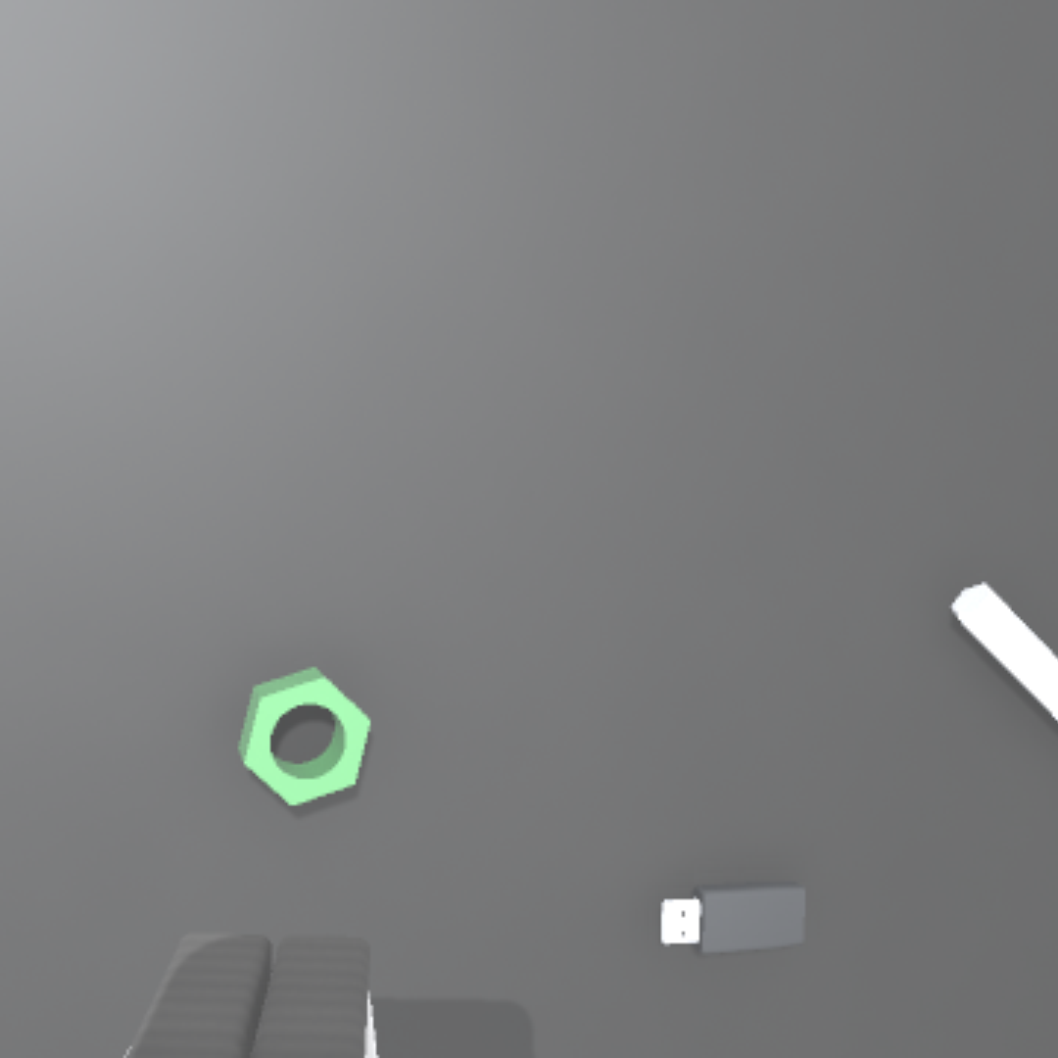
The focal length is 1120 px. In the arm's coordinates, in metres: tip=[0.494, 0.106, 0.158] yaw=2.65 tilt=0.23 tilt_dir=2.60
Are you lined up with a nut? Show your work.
Nut: at (324, 765)
Going straight down, the gripper lands at: (209, 781)
Error right in the picture ≈ 0.019 m
Error up in the picture ≈ 0.003 m
Picture right, in the arm's axes = (cos(yaw), sin(yaw)) = (cos(2.65), sin(2.65)) = (-0.882, 0.472)
Picture up, in the arm's axes = (-sin(yaw), cos(yaw)) = (-0.472, -0.882)
Move = error right × picture right + error up × picture up = 0.019 × (-0.882, 0.472) + 0.003 × (-0.472, -0.882) = (-0.018, 0.006) m
Goal = tip + move = (0.494, 0.106) + (-0.018, 0.006) = (0.476, 0.112) m
Distance to move = √((-0.018)² + 0.006²) = 0.019 m
Lined up (within 0.02 m)? 0.019 < 0.02, so yes
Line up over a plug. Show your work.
Plug: at (736, 918)
Going straight down, the gripper lands at: (209, 781)
Error right in the picture ≈ 0.100 m
Error up in the picture ≈ -0.029 m
Picture right, in the arm's axes = (cos(yaw), sin(yaw)) = (cos(2.65), sin(2.65)) = (-0.882, 0.472)
Picture up, in the arm's axes = (-sin(yaw), cos(yaw)) = (-0.472, -0.882)
Move = error right × picture right + error up × picture up = 0.100 × (-0.882, 0.472) + (-0.029) × (-0.472, -0.882) = (-0.075, 0.073) m
Goal = tip + move = (0.494, 0.106) + (-0.075, 0.073) = (0.419, 0.179) m
Distance to move = √((-0.075)² + 0.073²) = 0.105 m
Lined up to begin with (within 0.02 m)? 0.105 ≥ 0.02, so no
